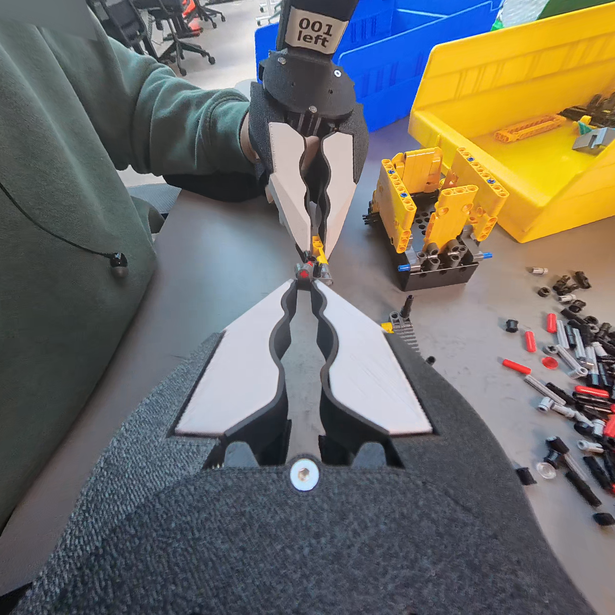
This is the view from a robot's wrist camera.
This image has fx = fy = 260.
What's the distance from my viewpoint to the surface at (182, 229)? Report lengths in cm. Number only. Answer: 31.2
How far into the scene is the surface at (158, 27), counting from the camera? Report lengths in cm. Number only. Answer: 320.0
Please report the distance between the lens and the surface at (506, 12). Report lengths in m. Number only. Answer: 0.374
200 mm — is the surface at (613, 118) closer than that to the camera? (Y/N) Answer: N.
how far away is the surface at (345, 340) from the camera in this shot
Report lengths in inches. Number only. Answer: 3.6
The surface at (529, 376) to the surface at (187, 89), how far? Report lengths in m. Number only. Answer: 0.457
